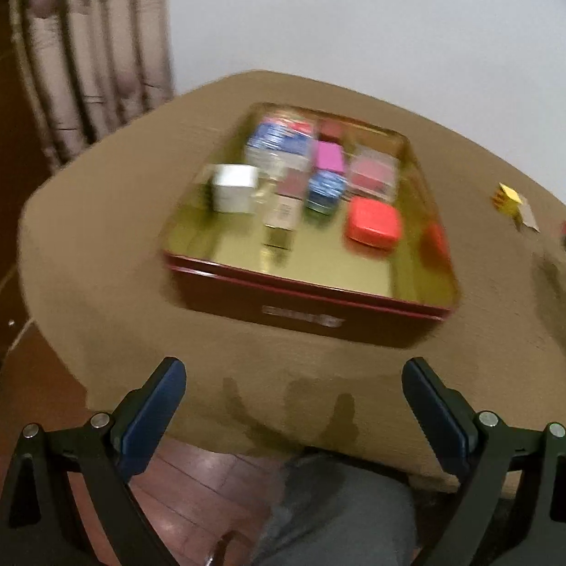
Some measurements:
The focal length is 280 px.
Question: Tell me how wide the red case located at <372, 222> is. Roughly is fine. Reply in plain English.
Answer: Something like 5 cm.

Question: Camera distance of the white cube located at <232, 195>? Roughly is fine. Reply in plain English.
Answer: I'd estimate 21 cm.

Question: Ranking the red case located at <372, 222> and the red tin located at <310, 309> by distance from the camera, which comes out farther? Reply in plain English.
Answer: The red case is more distant.

